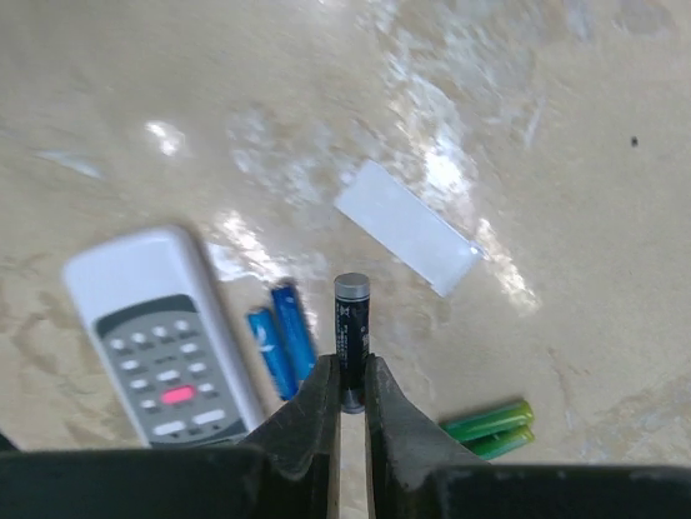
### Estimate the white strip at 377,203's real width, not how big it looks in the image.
0.023 m

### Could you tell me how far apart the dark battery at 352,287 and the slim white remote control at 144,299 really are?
0.106 m

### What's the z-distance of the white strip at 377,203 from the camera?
0.202 m

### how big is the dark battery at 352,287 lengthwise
0.039 m

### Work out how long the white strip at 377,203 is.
0.061 m

